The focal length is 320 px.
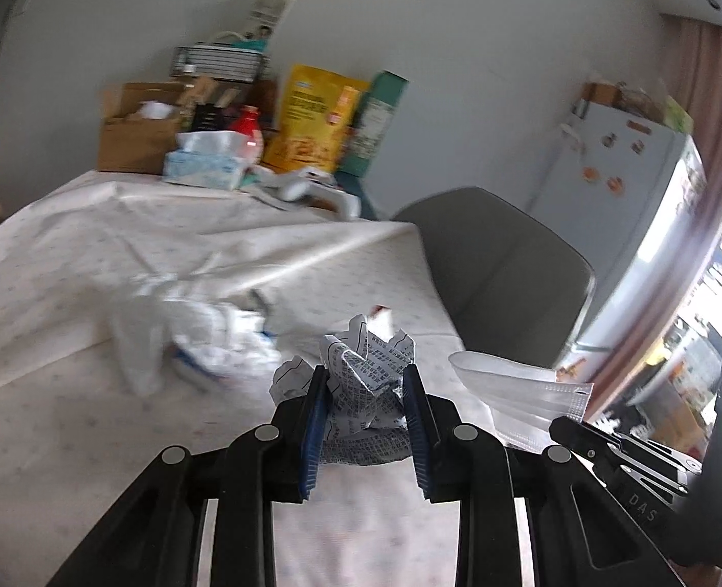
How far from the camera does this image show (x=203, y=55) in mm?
586

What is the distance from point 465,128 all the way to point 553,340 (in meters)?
0.848

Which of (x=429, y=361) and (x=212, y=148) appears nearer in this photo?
(x=429, y=361)

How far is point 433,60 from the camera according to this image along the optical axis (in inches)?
31.89

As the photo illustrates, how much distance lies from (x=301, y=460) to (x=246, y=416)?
0.165 meters

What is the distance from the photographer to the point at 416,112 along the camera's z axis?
914 millimetres

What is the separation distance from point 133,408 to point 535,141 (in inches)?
53.56

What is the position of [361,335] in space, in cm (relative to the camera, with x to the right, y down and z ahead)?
(0.0, 1.8, 13.2)

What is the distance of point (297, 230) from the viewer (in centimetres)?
42.9

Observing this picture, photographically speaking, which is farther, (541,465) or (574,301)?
(574,301)

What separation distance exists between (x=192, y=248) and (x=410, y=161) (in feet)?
2.843

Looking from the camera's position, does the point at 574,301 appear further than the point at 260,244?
Yes

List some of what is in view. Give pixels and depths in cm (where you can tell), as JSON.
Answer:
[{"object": "crumpled printed paper", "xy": [364, 376], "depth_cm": 11.5}, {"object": "tablecloth", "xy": [83, 254]}]

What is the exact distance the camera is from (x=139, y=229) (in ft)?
1.089

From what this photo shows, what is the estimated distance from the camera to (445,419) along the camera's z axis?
0.085 metres

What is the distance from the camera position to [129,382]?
184 millimetres

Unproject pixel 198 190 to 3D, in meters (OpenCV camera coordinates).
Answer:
(-0.270, -0.170, 0.452)

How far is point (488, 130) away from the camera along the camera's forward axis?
96.9 cm
